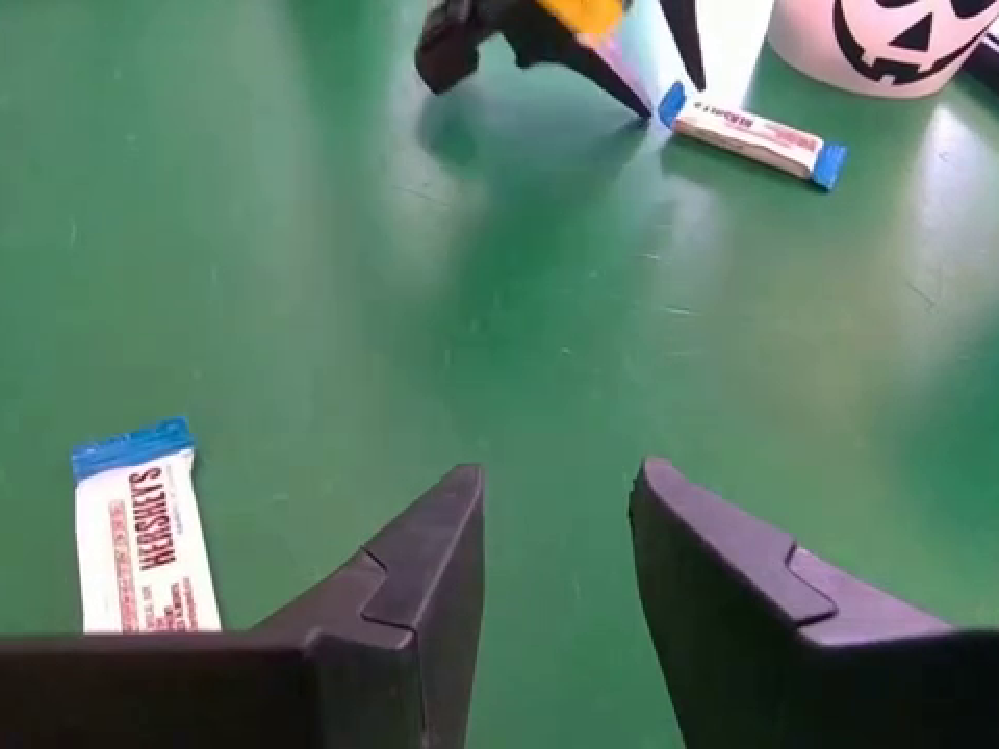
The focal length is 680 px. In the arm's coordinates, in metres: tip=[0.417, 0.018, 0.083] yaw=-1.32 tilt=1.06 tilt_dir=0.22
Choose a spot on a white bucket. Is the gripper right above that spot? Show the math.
White bucket: pixel (885, 48)
Where the gripper would land: (521, 662)
Error right in the picture ≈ 0.196 m
Error up in the picture ≈ 0.310 m
Picture right, in the arm's axes = (cos(yaw), sin(yaw)) = (cos(-1.32), sin(-1.32)) = (0.248, -0.969)
Picture up, in the arm's axes = (-sin(yaw), cos(yaw)) = (0.969, 0.248)
Move = error right × picture right + error up × picture up = 0.196 × (0.248, -0.969) + 0.310 × (0.969, 0.248) = (0.349, -0.113) m
Target = tip + move = (0.417, 0.018) + (0.349, -0.113) = (0.766, -0.095) m
Length of the move = √(0.349² + (-0.113)²) = 0.367 m
Lined up (within 0.02 m)? 0.367 ≥ 0.02, so no
